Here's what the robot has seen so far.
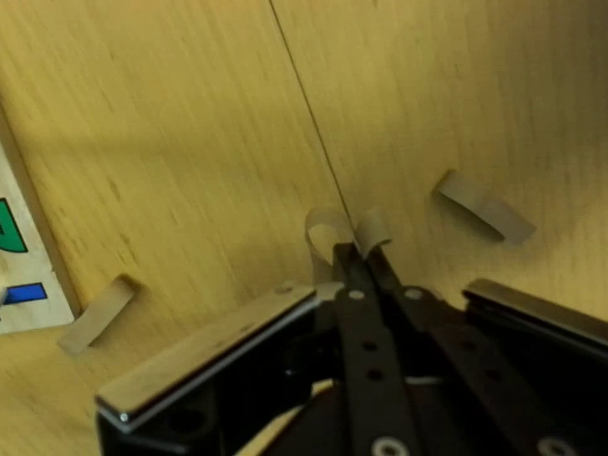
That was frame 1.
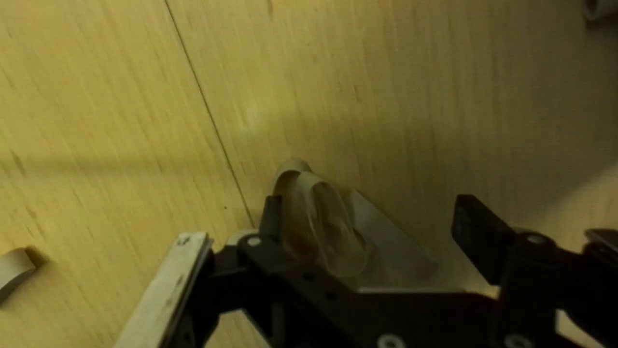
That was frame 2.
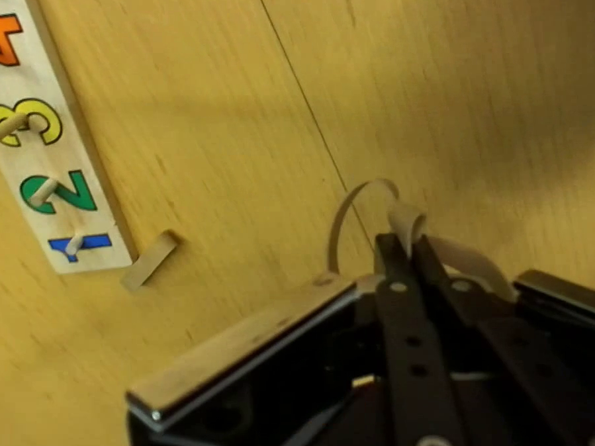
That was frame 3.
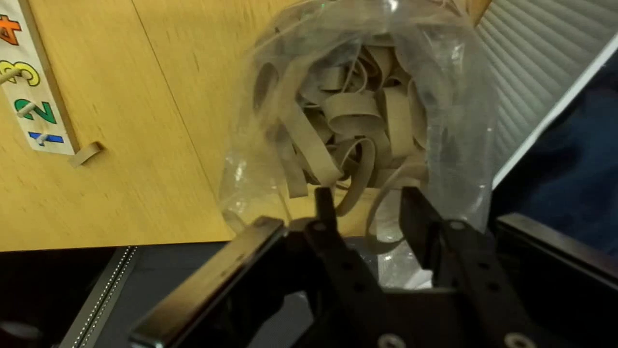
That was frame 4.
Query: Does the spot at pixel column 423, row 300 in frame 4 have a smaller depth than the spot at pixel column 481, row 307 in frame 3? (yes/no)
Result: Yes.
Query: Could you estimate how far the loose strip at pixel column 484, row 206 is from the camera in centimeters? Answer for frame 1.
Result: 23.2 centimeters.
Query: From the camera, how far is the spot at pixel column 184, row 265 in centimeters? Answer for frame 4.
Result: 57.1 centimeters.
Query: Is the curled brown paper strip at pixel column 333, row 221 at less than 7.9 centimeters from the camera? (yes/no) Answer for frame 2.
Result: No.
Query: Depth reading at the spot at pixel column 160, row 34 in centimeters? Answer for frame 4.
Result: 33.7 centimeters.
